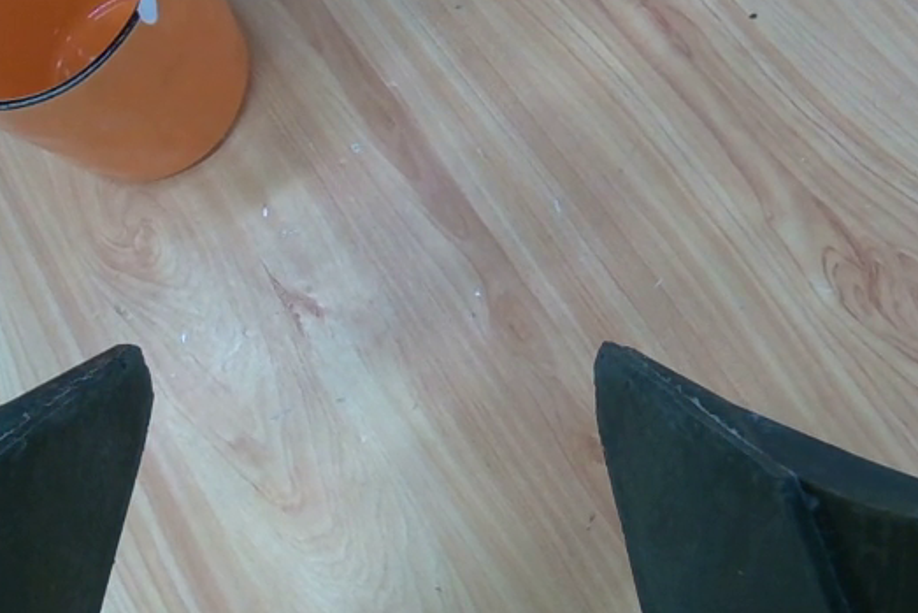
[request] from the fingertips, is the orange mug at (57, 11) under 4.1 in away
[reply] No
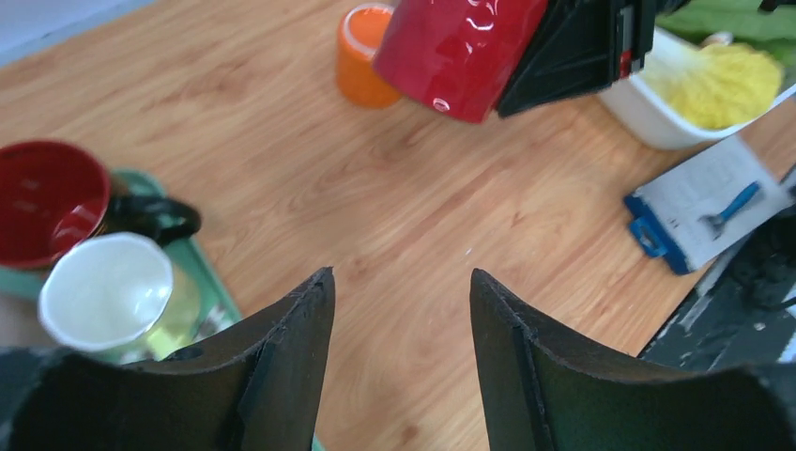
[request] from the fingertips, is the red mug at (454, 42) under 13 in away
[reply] Yes
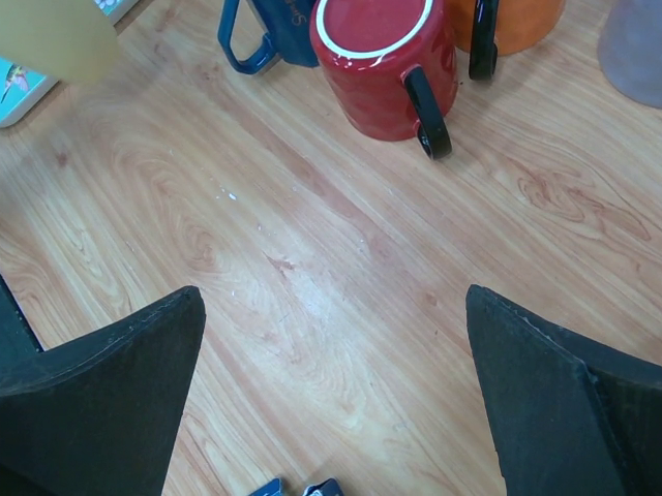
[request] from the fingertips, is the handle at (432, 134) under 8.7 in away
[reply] Yes
